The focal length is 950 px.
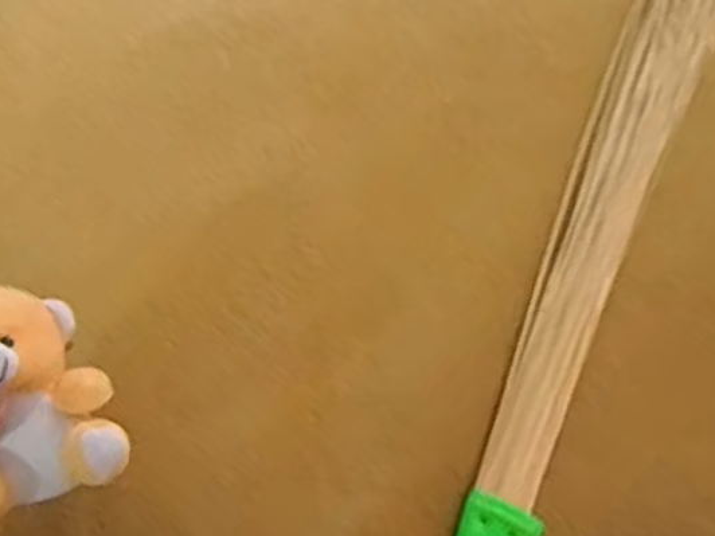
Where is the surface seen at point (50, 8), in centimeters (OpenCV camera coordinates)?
(-25.3, -21.4, 75.3)

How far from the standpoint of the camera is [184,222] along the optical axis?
68.8 centimetres

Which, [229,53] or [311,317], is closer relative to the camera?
[311,317]

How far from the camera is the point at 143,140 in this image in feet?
2.343

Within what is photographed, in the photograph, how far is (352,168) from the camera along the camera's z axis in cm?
73.0

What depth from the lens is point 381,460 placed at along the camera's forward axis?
632mm

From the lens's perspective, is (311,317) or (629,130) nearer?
(311,317)

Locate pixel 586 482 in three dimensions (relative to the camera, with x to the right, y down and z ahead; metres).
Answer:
(0.153, 0.147, 0.676)

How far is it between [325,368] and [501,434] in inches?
4.91

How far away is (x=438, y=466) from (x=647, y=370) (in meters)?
0.181

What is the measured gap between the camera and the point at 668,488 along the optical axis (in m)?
0.676

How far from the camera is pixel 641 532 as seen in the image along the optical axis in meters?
0.661

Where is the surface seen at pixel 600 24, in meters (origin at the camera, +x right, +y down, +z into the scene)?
(0.188, -0.193, 0.790)

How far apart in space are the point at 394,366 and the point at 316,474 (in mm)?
95

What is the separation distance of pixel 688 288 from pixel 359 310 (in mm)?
246

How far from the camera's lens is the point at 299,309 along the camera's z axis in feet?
2.222

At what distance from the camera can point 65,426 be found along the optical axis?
505 mm

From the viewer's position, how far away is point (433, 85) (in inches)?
30.21

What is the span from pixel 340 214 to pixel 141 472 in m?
0.239

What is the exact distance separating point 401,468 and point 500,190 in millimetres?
229
